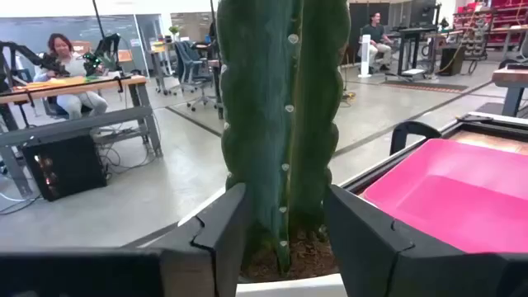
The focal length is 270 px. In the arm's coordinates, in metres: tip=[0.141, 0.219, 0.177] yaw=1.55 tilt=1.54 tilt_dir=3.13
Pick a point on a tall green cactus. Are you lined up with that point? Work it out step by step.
Tall green cactus: at (283, 36)
Going straight down, the gripper lands at: (295, 274)
Gap right in the picture ≈ 0.002 m
Gap up in the picture ≈ 0.014 m
Picture right, in the arm's axes = (cos(yaw), sin(yaw)) = (cos(1.55), sin(1.55)) = (0.021, 1.000)
Picture up, in the arm's axes = (-sin(yaw), cos(yaw)) = (-1.000, 0.021)
Move = gap right · picture right + gap up · picture up = 0.002 · (0.021, 1.000) + 0.014 · (-1.000, 0.021) = (-0.014, 0.002) m
Goal = tip + move = (0.141, 0.219) + (-0.014, 0.002) = (0.127, 0.221) m
Distance to move = √((-0.014)² + 0.002²) = 0.014 m
Lined up (within 0.02 m)? 0.014 < 0.02, so yes
